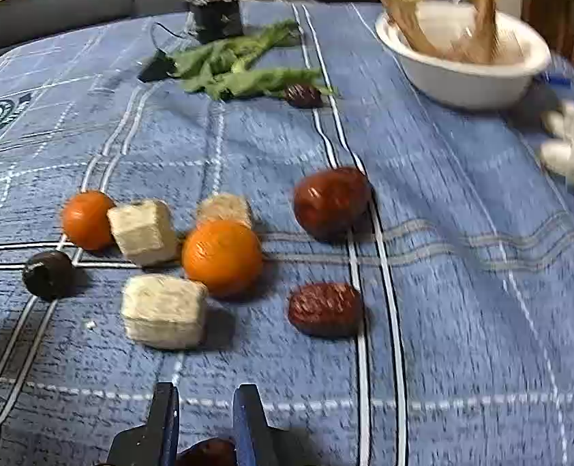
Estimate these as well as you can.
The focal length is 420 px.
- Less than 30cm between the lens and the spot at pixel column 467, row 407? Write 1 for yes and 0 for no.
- 1
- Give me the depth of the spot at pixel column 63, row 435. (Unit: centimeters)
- Somewhere near 12.7cm.
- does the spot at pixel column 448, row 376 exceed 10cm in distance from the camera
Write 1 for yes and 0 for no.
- 1
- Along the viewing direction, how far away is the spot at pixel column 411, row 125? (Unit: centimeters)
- Approximately 27.9cm.
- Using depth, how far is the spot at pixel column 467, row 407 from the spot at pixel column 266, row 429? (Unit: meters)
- About 0.089m.
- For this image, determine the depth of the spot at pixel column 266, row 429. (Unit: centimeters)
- Close to 9.2cm.
